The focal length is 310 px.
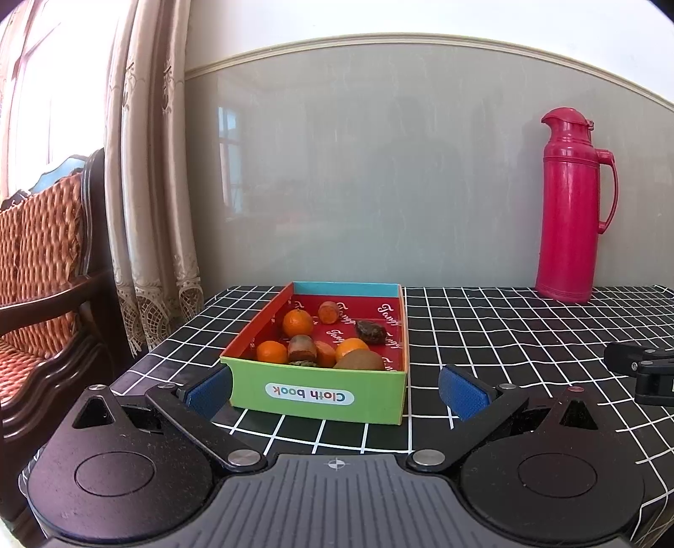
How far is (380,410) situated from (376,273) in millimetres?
436

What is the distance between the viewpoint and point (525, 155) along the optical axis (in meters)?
0.532

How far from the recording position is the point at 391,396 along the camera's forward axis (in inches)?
9.64

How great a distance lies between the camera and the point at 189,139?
636mm

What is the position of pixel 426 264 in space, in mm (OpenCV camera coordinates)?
(187, -55, 640)

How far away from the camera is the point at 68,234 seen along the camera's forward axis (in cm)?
57.5

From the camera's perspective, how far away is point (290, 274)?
696 mm

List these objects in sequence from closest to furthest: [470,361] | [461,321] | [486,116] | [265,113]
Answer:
[470,361], [461,321], [486,116], [265,113]

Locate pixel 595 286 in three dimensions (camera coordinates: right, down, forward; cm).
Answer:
(62.7, -1.0, 57.5)

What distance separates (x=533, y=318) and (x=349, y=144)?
0.475 metres

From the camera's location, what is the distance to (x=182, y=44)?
49.1cm

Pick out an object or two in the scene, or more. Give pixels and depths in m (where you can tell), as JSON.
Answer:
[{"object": "kiwi", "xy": [360, 361], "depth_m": 0.281}, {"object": "bench", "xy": [42, 239]}, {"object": "box", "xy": [321, 392], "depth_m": 0.254}]

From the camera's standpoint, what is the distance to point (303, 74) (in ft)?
1.826

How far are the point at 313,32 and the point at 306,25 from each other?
0.026 meters

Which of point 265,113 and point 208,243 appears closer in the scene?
point 265,113

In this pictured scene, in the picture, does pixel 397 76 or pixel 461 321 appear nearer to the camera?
pixel 461 321

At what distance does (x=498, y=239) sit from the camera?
597 mm

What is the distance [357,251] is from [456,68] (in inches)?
18.03
